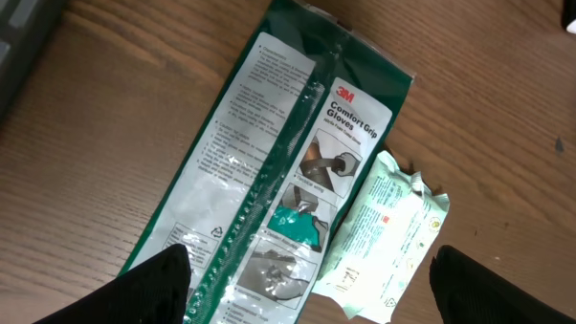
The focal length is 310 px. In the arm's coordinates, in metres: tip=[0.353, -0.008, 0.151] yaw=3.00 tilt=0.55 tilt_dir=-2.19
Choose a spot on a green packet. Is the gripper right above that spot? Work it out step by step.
Green packet: at (254, 205)
Where the gripper would land: (254, 200)
Error right in the picture ≈ 0.000 m
Error up in the picture ≈ -0.004 m
Picture right, in the arm's axes = (cos(yaw), sin(yaw)) = (cos(3.00), sin(3.00)) = (-0.990, 0.141)
Picture up, in the arm's axes = (-sin(yaw), cos(yaw)) = (-0.141, -0.990)
Move = error right × picture right + error up × picture up = 0.000 × (-0.990, 0.141) + (-0.004) × (-0.141, -0.990) = (0.001, 0.004) m
New position = tip + move = (0.353, -0.008) + (0.001, 0.004) = (0.354, -0.004) m
Length of the move = √(0.001² + 0.004²) = 0.004 m
Lined up (within 0.02 m)? 0.004 < 0.02, so yes
